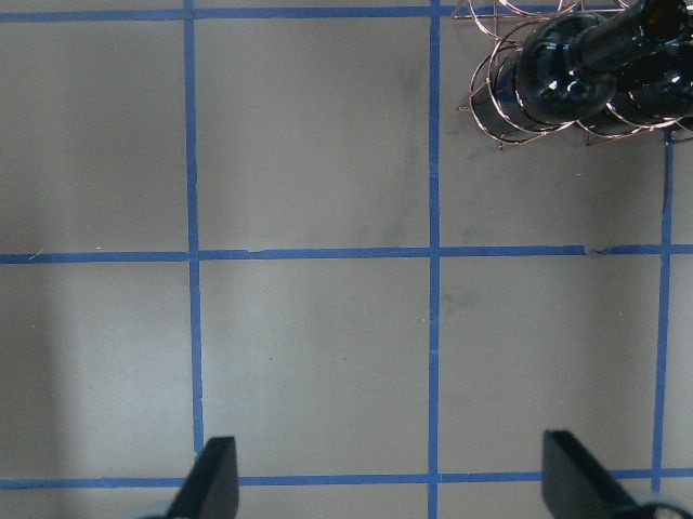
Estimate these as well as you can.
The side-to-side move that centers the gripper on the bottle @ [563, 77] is 5.0 in right.
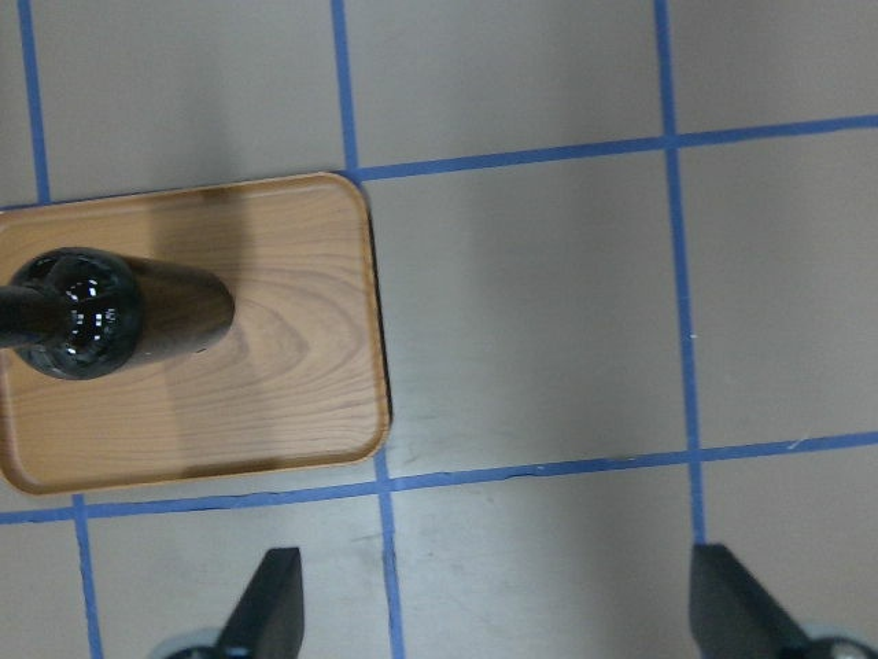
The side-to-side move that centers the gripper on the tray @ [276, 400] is 5.6 in left.
